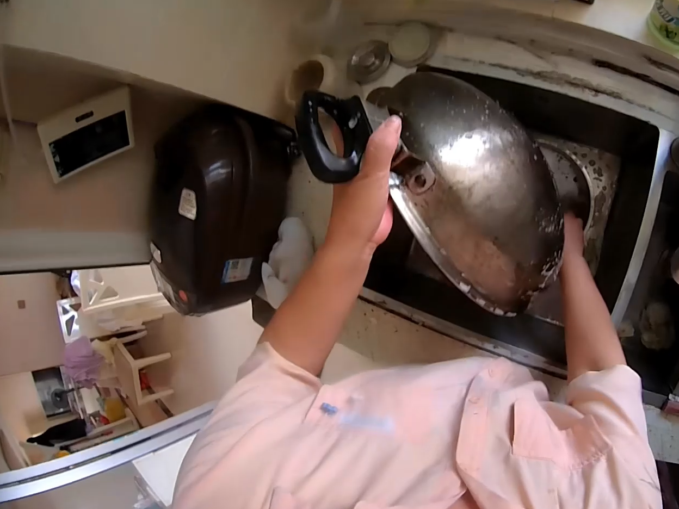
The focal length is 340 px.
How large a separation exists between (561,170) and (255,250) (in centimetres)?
57.1

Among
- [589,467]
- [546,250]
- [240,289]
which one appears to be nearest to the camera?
[589,467]

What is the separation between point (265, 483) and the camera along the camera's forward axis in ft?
0.597

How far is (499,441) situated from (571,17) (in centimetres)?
52.1

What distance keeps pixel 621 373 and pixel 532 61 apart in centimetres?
45.2

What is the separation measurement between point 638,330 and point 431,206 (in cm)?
60.0

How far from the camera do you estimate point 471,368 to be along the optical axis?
341mm

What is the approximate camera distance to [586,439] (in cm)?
19.6

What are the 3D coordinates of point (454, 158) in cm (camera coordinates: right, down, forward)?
(9.7, -8.3, 26.6)

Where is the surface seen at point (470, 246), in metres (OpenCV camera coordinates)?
(0.114, -0.007, 0.277)

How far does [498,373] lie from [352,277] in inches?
9.12

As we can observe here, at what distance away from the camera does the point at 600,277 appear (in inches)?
19.08

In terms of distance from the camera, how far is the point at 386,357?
549 millimetres

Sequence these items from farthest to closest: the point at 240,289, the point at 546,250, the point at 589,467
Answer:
1. the point at 240,289
2. the point at 546,250
3. the point at 589,467

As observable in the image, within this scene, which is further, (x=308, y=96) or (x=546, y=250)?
(x=546, y=250)

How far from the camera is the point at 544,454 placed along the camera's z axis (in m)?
0.193

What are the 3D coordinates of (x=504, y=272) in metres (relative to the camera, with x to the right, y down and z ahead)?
(0.152, 0.019, 0.284)

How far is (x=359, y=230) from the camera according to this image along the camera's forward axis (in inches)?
10.20

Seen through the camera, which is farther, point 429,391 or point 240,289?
point 240,289

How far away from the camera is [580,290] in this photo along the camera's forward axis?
357mm

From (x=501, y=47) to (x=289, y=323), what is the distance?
49.4cm

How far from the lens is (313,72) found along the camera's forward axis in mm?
483
